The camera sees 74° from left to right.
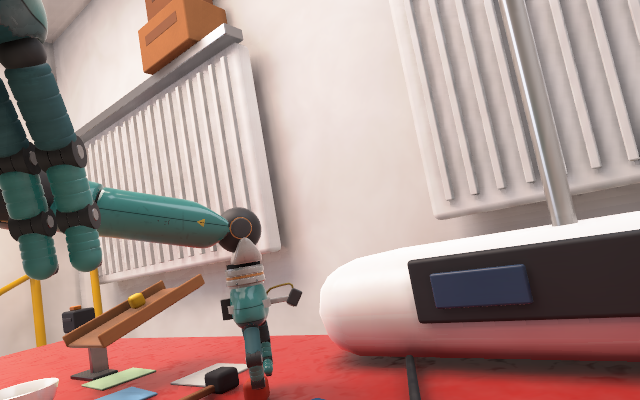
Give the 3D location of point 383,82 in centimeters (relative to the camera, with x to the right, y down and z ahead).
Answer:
(22.5, -41.6, 149.9)

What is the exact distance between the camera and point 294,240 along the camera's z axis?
1.775 m

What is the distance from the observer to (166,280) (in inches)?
93.61

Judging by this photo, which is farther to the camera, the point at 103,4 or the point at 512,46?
the point at 103,4

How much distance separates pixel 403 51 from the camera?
4.249 feet

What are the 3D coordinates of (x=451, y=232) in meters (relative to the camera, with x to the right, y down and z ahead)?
(0.422, 0.104, 1.357)

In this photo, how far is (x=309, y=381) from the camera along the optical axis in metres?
0.696

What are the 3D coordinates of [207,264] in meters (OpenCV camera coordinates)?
(-0.531, 0.305, 1.999)

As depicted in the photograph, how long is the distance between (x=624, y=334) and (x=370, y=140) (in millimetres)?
1127

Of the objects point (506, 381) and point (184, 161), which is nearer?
point (506, 381)

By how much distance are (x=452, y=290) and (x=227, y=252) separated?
1.376 metres

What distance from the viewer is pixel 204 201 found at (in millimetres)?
1889

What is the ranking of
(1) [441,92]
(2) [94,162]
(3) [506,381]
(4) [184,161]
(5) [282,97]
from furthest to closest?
(2) [94,162] → (4) [184,161] → (5) [282,97] → (1) [441,92] → (3) [506,381]

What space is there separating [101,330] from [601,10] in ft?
4.348

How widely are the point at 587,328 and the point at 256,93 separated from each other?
1644mm

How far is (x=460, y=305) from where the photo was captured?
581 mm

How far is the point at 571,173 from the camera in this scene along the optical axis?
1027 millimetres

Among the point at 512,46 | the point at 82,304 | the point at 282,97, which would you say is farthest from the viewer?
the point at 82,304

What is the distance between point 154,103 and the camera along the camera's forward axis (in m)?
2.160

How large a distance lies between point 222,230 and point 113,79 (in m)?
2.522

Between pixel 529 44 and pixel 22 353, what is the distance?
2112 mm

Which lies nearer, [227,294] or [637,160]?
[637,160]

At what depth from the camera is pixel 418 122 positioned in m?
1.270
